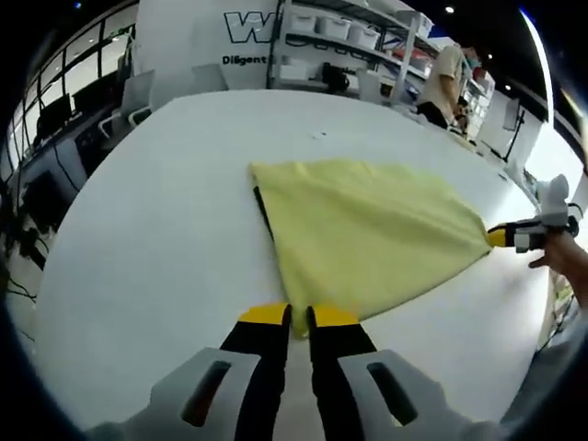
depth of the beige shirt at <433, 90>
1) 0.578 m 2) 0.870 m 3) 0.256 m 4) 0.384 m
2
Say which is nearer to the lens: the point at <201, 75> or the white table at <146, 238>.
1) the point at <201, 75> 2) the white table at <146, 238>
2
Along the viewing direction, how far away is the point at <237, 131>?
1) 0.703 m 2) 0.340 m 3) 1.453 m
2
How far away from the viewer does the yellow garment at <367, 234> sit?
1) 0.084 m 2) 0.173 m
2
What distance is the point at <205, 303> from the camera at?
1) 0.207 m 2) 0.124 m 3) 0.343 m 4) 0.075 m
2
distance from camera to the point at <347, 295>?
1) 0.062 m 2) 0.132 m
2
Distance of the point at <190, 194> from the lens?
1) 0.202 m 2) 0.046 m 3) 0.097 m
1
Which sits closer to the camera, the point at <249, 154> or the point at <329, 148>, in this frame?
1) the point at <249, 154> 2) the point at <329, 148>
1
